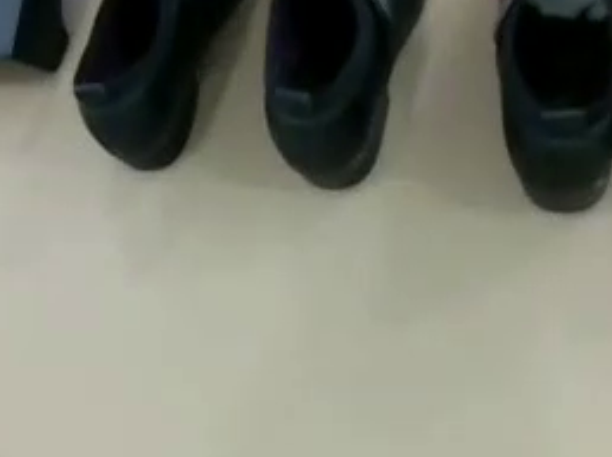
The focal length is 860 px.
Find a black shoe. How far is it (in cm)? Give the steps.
Location: (347, 5)
Edges: (271, 7), (401, 46)
Apparent size = √((401 − 271)² + (46 − 7)²) = 136 px
Actual size ≈ 9.0 cm
Distance from the camera = focal length × actual size ÷ apparent size = 860 × 9.0 ÷ 136 = 56.9 cm
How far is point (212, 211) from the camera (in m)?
0.612
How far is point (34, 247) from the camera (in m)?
0.654
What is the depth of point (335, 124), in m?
0.518
